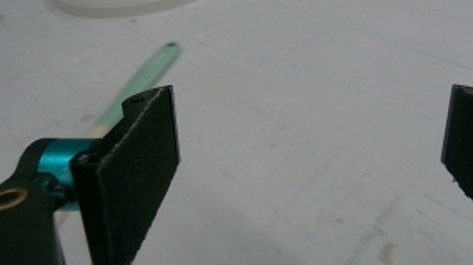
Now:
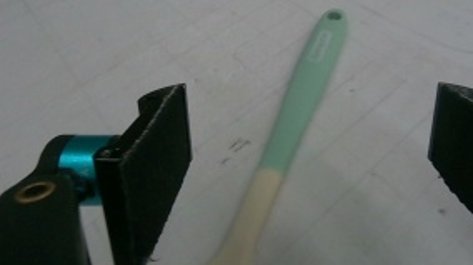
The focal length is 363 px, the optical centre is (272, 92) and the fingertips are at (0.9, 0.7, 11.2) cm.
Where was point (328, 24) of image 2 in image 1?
[165, 49]
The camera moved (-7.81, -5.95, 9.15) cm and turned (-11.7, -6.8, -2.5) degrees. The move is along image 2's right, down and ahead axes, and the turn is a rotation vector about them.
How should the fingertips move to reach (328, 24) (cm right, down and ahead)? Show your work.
In image 1: (165, 49)
Lens distortion: small
Corrected for the turn = (165, 49) rotated by (11.7, 6.8, 2.5) degrees = (210, -31)
Disparity in x = 210 - 328 = -118 px
Pixels from centre = 210 - 272 = -62 px
Depth = (focal length * move right - pixels from centre * move ahead) / disparity = (363 * (-7.81) - (-62) * 9.15) / (-118) = (-2835.03 - (-567.3)) / (-118) = -2267.73 / (-118) = 19.2 cm
Right of the camera = (x - centre x) * depth / focal length = (328 - 272) * 19.2 / 363 = 3.0 cm
Down from the camera = (y - centre y) * depth / focal length = (24 - 92) * 19.2 / 363 = -3.6 cm
From the fingertips = (right, down, depth) - fingertips = (3.0, -3.6, 19.2) - (0.9, 0.7, 11.2) = (2.1, -4.3, 8.0) cm
Between the fingers? no
